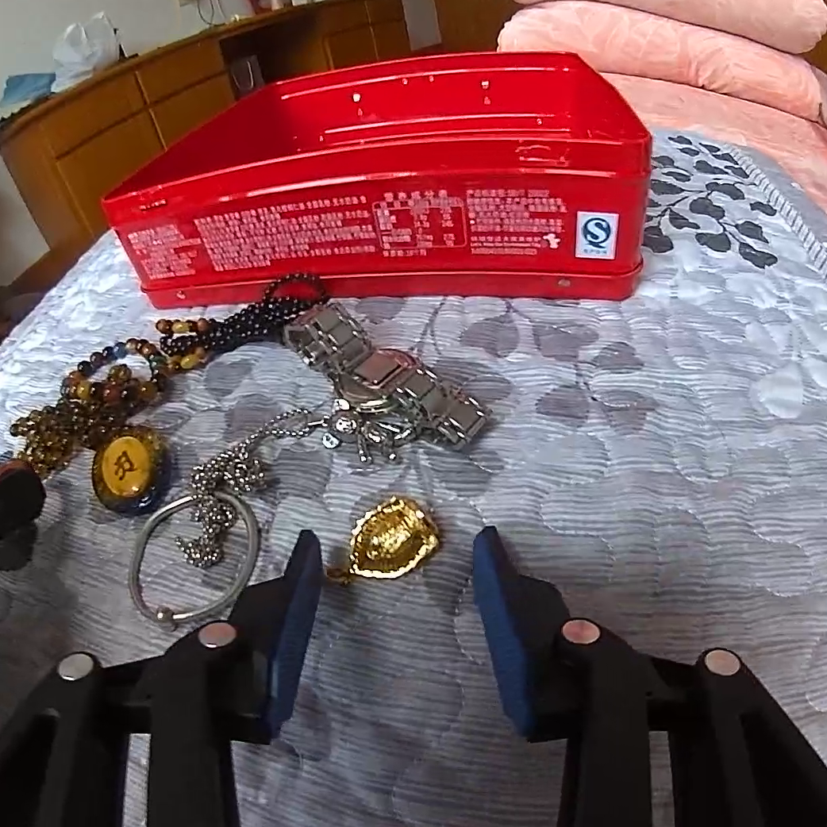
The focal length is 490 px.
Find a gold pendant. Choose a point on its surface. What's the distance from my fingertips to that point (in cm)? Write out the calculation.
Where the fingertips would meet: at (400, 550), depth: about 12.9 cm
Gold pendant: at (393, 537), depth: about 12.7 cm
Forward = object depth - fingertip depth = 12.7 - 12.9 = -0.2 cm
Right of the fingertips: about -0.2 cm
Down from the fingertips: about -0.4 cm
Straight-line distance = sqrt(forward^2 + right^2 + down^2) = sqrt((-0.2)^2 + (-0.2)^2 + (-0.4)^2) = 0.5 cm
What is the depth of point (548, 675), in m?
0.069
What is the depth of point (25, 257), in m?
1.420
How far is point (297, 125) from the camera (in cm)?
35.1
